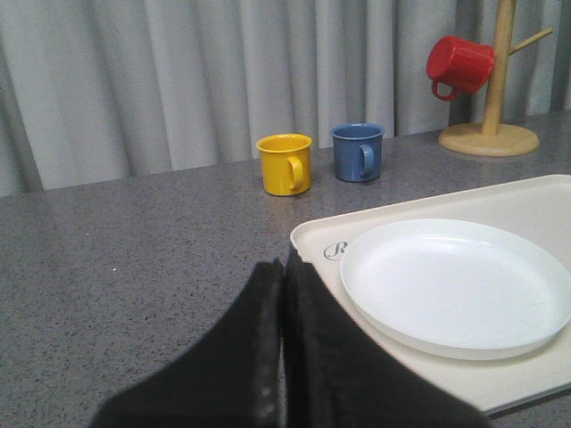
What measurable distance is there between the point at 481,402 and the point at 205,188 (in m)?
0.47

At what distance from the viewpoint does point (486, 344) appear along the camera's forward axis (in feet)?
1.06

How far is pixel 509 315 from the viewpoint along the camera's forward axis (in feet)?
1.15

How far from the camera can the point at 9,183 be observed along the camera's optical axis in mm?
691

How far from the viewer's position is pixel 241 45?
0.71 m

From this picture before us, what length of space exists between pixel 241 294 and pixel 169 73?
0.64 m

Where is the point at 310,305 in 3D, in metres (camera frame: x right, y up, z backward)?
(0.005, -0.024, -0.094)

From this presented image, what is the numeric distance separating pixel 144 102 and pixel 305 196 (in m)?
0.31

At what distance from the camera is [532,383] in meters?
0.29

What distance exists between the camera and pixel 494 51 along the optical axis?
691mm

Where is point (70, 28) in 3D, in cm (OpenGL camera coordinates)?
(-30.5, 23.4, -62.2)

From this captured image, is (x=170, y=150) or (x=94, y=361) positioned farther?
(x=170, y=150)

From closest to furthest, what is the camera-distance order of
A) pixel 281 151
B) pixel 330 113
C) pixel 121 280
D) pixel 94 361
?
pixel 94 361
pixel 121 280
pixel 281 151
pixel 330 113

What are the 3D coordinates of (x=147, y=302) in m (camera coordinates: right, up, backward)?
(-0.129, -0.101, -0.408)

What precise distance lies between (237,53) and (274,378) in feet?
2.29

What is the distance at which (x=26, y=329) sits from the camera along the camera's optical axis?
1.267ft

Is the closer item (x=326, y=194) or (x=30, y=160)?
(x=326, y=194)

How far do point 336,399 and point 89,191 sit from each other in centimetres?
70.0

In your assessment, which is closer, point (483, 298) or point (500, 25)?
point (483, 298)

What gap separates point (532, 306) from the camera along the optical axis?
0.36 metres

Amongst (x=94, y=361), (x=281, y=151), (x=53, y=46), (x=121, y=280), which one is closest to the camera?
(x=94, y=361)

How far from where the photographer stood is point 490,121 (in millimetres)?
739

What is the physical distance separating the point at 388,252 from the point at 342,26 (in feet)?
1.44
